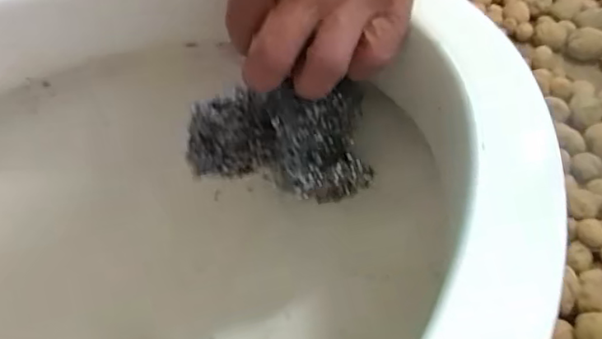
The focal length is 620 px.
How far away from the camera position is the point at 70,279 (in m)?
0.375

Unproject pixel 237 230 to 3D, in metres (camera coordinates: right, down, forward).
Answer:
(-0.036, 0.036, 0.371)

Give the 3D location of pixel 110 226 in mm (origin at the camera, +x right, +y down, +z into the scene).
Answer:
(-110, 34, 385)

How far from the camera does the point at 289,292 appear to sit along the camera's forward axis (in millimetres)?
345

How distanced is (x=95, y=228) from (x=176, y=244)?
0.048 metres

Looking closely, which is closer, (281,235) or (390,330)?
(390,330)

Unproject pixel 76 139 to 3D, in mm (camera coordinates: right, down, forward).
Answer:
(-130, -17, 390)

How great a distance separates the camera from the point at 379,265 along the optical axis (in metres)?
0.311

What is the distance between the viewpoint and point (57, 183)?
0.387 meters

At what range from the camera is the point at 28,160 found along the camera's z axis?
384 millimetres

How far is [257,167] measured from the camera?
12.62 inches

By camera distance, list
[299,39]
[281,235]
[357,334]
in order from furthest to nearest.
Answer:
[281,235], [357,334], [299,39]

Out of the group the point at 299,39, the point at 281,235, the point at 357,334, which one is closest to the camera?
the point at 299,39

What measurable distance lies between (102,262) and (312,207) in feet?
0.422

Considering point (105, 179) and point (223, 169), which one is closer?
point (223, 169)

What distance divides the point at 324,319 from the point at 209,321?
7.2cm

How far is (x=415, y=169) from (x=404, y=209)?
2.0cm

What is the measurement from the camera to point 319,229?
34.5 cm

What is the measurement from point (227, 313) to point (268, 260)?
0.122 ft

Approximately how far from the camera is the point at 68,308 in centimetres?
36.9

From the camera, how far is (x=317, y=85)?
0.284 m

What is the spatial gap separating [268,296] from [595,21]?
729 mm

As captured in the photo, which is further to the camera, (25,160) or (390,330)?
(25,160)
